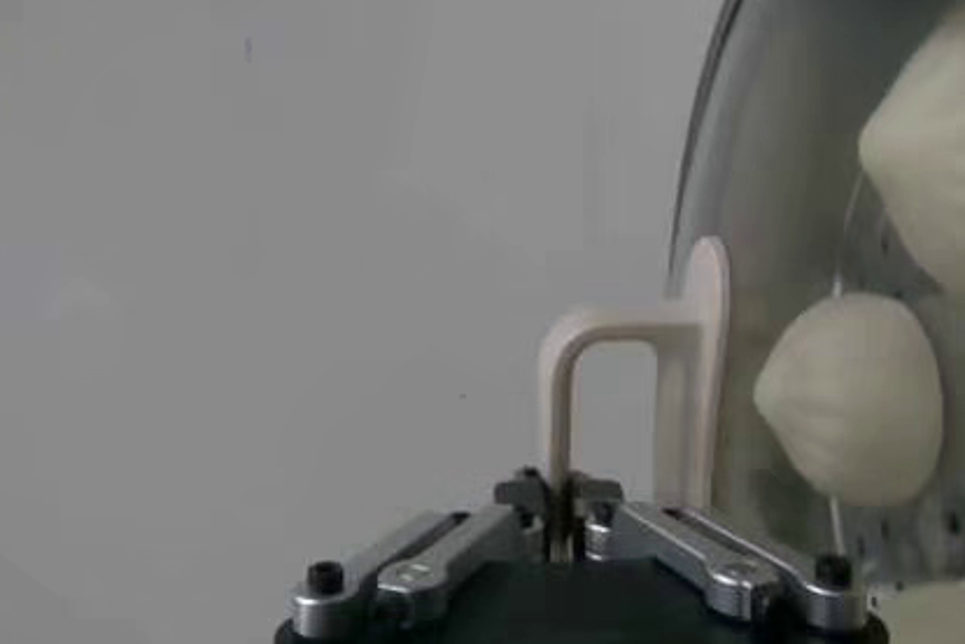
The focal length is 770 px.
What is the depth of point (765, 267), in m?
0.315
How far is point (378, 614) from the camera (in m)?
0.155
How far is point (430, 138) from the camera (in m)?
0.495
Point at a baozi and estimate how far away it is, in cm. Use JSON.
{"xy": [847, 395], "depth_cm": 25.5}
